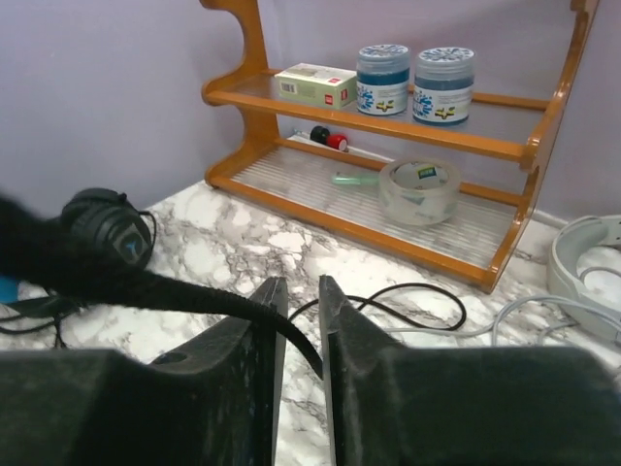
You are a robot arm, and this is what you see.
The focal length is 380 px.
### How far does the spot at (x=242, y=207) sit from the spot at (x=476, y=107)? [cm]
38 cm

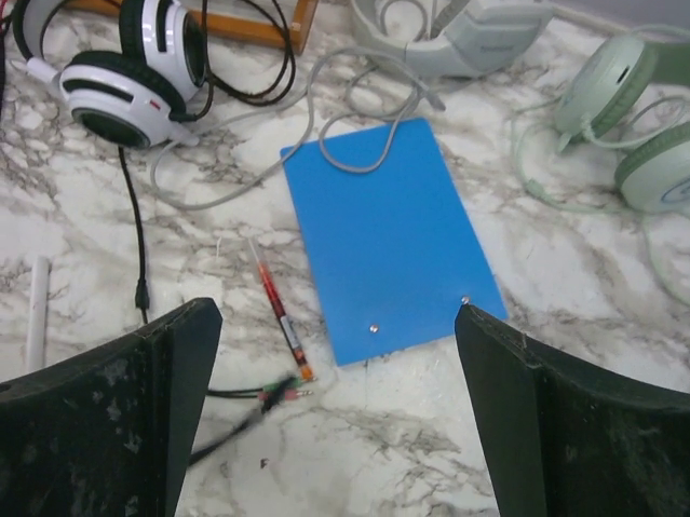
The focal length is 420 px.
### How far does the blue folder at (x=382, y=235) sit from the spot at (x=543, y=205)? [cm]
17 cm

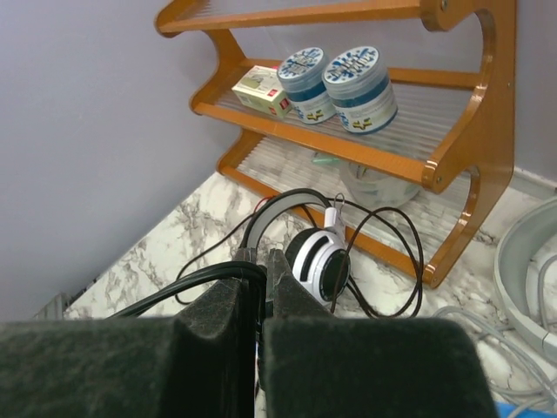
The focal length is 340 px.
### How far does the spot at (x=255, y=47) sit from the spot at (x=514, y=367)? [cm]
65 cm

